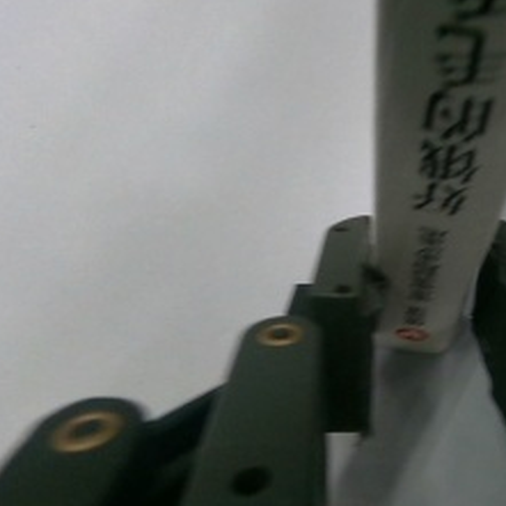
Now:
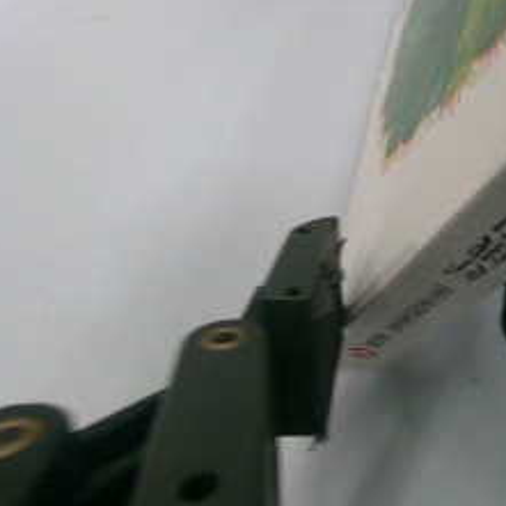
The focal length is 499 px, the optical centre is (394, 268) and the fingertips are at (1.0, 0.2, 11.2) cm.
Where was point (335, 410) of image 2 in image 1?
[376, 407]
